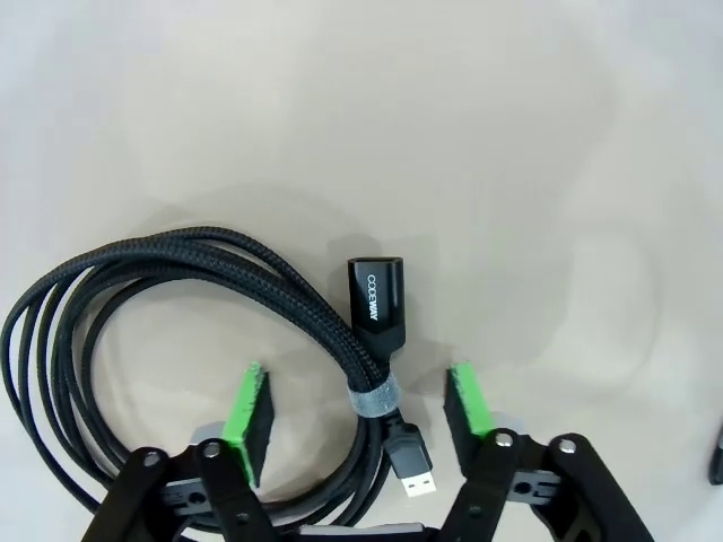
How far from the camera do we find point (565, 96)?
129mm

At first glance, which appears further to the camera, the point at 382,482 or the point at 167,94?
the point at 382,482

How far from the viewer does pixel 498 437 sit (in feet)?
0.35

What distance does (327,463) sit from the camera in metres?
0.16

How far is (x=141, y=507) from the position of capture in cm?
7.9

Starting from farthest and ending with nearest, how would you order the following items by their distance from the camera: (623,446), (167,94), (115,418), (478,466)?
(623,446), (115,418), (167,94), (478,466)

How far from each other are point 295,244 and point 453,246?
5.5 centimetres

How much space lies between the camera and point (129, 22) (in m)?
0.11

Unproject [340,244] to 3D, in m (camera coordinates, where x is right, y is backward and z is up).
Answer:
(-0.007, -0.138, 0.012)

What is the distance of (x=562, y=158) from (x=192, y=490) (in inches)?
6.36

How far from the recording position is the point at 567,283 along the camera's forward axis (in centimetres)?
14.8

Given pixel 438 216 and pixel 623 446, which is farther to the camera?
pixel 623 446

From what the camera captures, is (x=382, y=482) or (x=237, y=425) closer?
(x=237, y=425)

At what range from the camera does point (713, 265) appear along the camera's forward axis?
0.501 ft

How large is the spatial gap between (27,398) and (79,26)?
15.8 centimetres

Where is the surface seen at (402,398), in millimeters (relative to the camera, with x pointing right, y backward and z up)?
(16, -155, -47)

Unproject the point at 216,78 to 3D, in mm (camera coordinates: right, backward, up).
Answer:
(-48, -120, 67)

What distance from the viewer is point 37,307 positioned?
0.13 meters

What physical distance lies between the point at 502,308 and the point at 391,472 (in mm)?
85

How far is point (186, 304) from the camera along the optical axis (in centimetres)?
14.0

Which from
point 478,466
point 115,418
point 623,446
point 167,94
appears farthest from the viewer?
point 623,446

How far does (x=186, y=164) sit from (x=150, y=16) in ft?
0.20

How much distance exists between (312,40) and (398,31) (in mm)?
29
